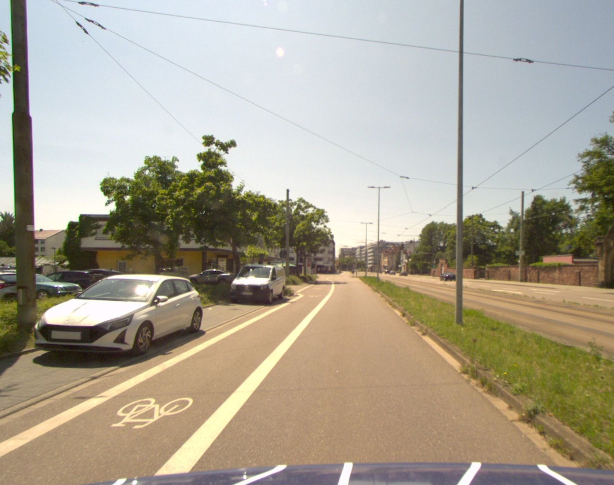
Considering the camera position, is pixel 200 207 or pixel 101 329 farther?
pixel 200 207

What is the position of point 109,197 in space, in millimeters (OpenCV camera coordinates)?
(-12988, -2838, 27379)

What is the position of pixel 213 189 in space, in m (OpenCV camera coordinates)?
(-4.58, -2.57, 20.17)

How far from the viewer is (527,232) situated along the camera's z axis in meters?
51.3

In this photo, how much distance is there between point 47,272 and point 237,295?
3580 centimetres

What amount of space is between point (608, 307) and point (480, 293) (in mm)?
8856

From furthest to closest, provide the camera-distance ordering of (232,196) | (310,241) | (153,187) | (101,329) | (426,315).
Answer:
(310,241)
(153,187)
(232,196)
(426,315)
(101,329)

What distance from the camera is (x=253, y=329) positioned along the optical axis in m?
11.1

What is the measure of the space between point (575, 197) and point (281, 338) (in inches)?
1136

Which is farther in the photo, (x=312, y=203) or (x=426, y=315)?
(x=312, y=203)

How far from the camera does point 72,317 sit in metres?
7.11

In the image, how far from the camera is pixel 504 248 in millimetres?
75267

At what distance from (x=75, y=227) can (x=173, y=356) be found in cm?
4199

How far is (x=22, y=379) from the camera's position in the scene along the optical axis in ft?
20.4

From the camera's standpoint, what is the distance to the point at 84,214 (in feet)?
137

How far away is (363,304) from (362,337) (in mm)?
7442

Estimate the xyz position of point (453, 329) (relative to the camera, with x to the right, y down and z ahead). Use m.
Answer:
(3.41, 2.01, 8.31)

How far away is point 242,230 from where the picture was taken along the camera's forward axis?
24.4 meters

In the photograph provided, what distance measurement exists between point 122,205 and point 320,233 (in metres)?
24.6

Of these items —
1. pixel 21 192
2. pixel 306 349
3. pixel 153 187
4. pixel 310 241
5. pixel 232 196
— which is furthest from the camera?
pixel 310 241

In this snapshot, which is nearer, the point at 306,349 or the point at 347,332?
the point at 306,349

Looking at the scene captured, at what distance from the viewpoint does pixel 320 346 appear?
27.3 ft

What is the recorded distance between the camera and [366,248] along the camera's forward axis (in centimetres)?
6861
